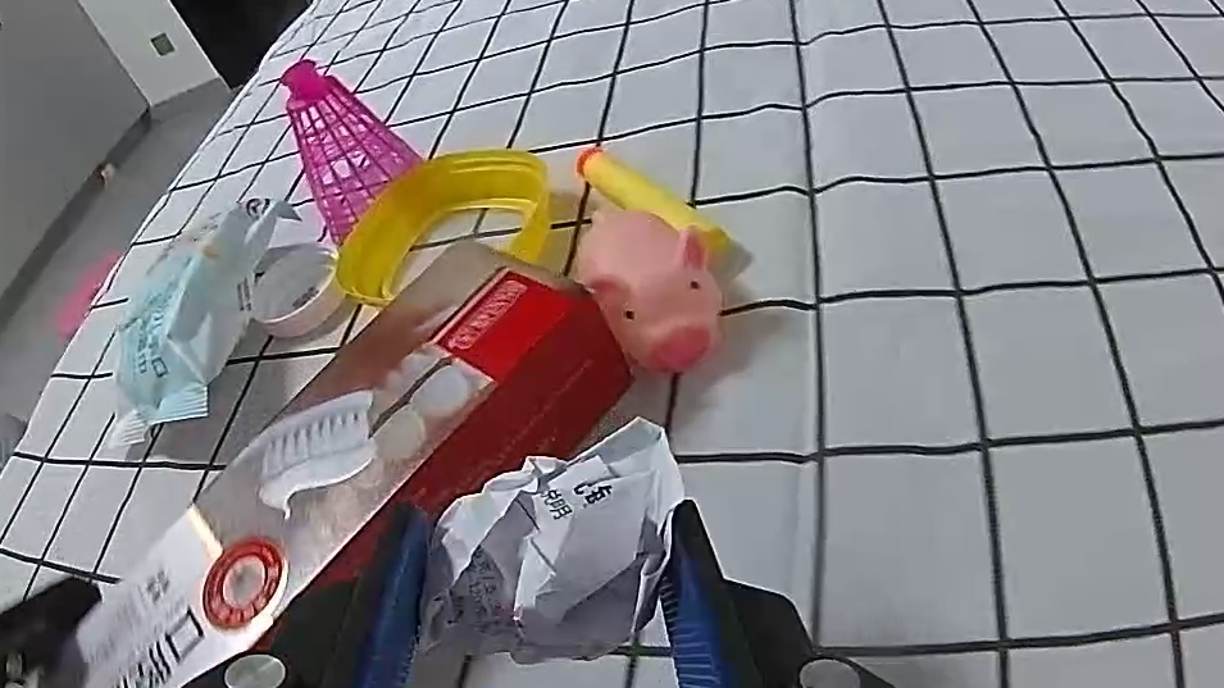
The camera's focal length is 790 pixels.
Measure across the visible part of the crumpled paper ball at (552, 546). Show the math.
True span ≈ 3.1 cm
Opposite edges: (545, 662), (558, 458)
Span in pixels = √((558 - 545)² + (662 - 458)²) = 204 px
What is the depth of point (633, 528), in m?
0.11
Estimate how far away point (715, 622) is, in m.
0.09
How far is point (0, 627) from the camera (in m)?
0.16
